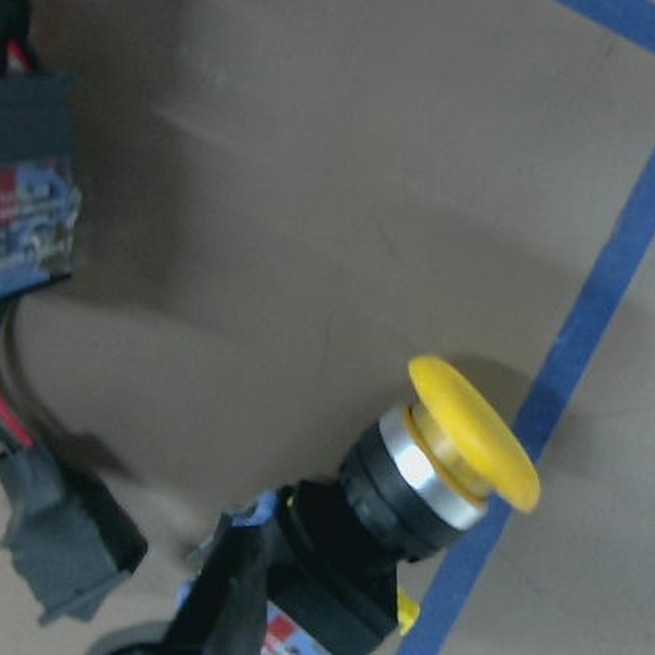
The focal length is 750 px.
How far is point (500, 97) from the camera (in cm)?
16.7
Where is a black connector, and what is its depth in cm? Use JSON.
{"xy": [75, 542], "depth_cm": 15.5}
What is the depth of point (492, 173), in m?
0.169
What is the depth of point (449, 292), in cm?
17.2
